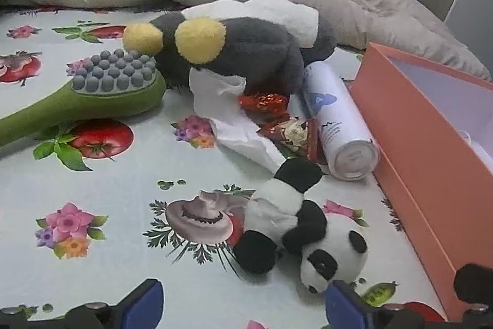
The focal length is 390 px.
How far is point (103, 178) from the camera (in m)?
0.332
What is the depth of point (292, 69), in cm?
45.0
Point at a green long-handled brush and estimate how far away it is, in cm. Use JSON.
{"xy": [119, 82], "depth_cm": 36.9}
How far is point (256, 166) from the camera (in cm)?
40.1
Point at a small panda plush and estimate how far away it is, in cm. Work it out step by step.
Location: (338, 256)
Edges: (309, 291), (357, 225)
Apparent size = sqrt((357 - 309)^2 + (291 - 225)^2) = 82 px
True size ≈ 6.0 cm
Depth = focal length * true size / apparent size = 390 * 6.0 / 82 = 28.5 cm
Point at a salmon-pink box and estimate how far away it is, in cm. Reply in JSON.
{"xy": [455, 113], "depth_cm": 56.0}
